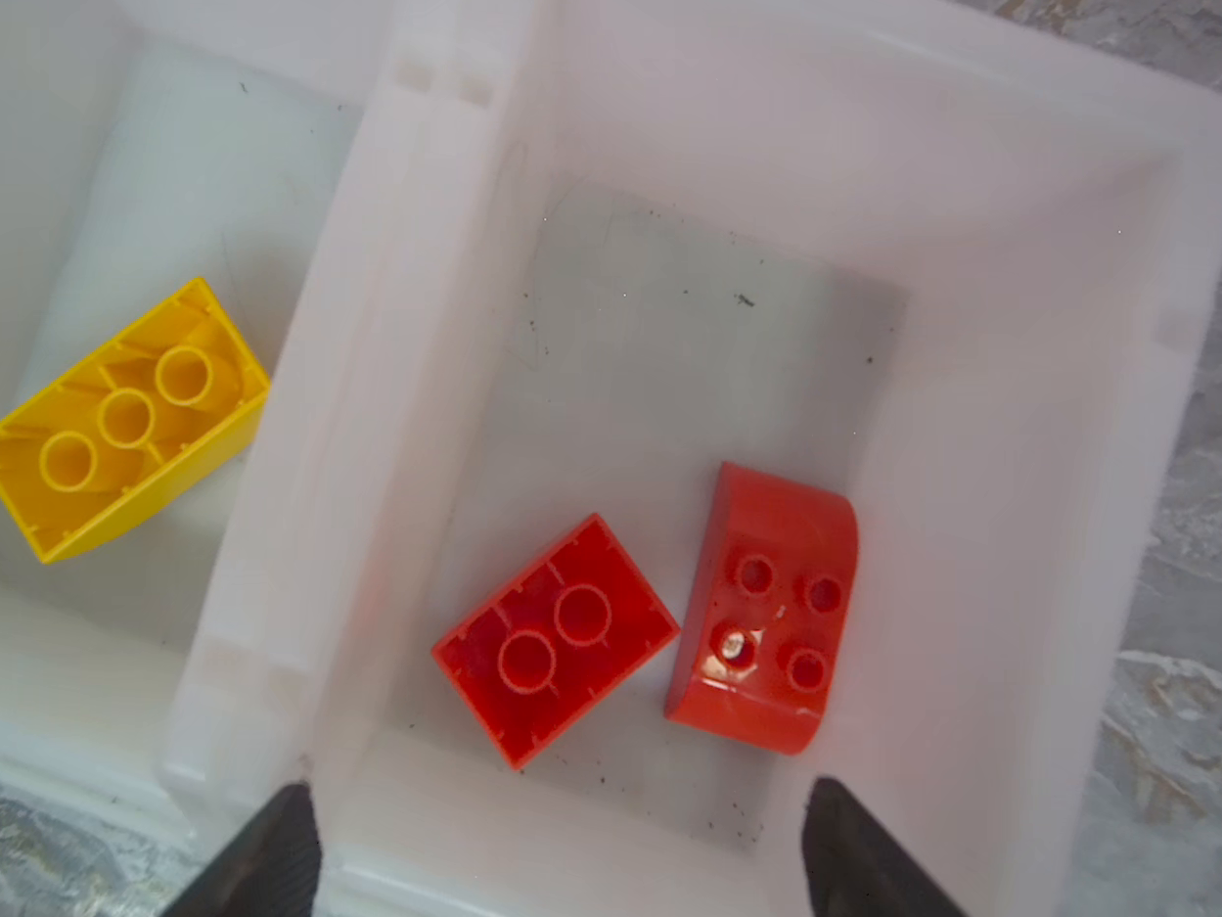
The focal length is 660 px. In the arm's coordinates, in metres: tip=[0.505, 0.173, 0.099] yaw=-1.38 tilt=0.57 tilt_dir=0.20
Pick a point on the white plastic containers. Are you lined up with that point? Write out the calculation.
White plastic containers: at (1035, 206)
Spot straight below the gripper: (550, 708)
Gap right in the image: about 0.090 m
Gap up in the image: about 0.094 m
Image right, in the arm's axes = (cos(yaw), sin(yaw)) = (cos(-1.38), sin(-1.38)) = (0.190, -0.982)
Image up, in the arm's axes = (-sin(yaw), cos(yaw)) = (0.982, 0.190)
Move = gap right * image right + gap up * image up = 0.090 * (0.190, -0.982) + 0.094 * (0.982, 0.190) = (0.109, -0.071) m
Target = tip + move = (0.505, 0.173) + (0.109, -0.071) = (0.614, 0.102) m
Distance to move = sqrt(0.109^2 + (-0.071)^2) = 0.130 m
Lined up (within 0.02 m)? 0.130 >= 0.02, so no
